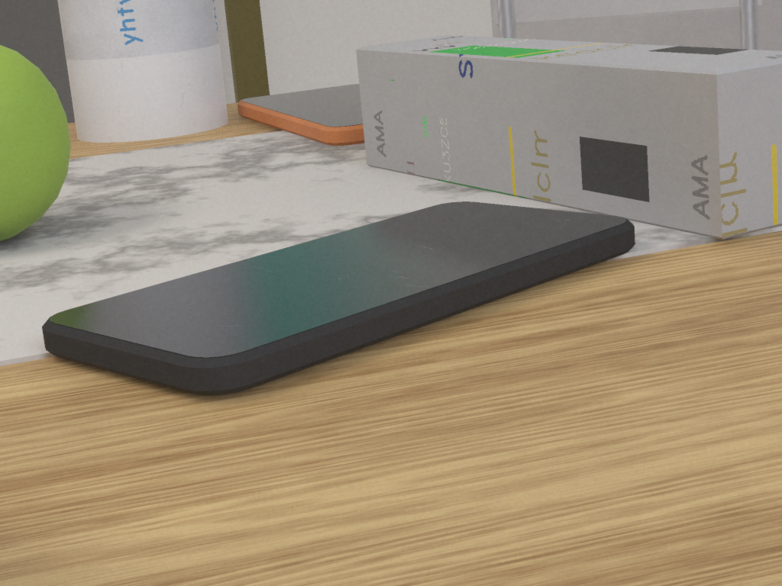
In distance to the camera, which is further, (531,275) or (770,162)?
(770,162)

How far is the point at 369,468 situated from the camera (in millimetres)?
263

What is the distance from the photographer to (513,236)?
392 millimetres

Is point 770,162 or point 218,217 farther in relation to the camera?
point 218,217

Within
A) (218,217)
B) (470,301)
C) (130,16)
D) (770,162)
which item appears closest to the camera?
(470,301)

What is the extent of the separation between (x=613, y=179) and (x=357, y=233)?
8.1cm

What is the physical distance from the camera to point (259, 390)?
31.3 cm

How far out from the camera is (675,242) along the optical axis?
405 mm

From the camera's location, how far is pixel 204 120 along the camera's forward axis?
0.72 meters

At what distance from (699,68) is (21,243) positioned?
226mm

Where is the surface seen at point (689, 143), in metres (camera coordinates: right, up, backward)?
(0.082, 0.041, -0.405)

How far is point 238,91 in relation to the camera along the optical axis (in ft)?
11.51

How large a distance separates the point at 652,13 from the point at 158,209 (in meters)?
1.93

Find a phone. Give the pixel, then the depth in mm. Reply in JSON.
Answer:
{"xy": [330, 294], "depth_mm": 349}

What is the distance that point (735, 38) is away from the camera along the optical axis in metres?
4.92

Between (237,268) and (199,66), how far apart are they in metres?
0.35

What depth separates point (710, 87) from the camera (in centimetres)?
39.4

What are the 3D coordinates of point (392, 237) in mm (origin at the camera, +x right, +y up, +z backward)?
(1, 15, -404)
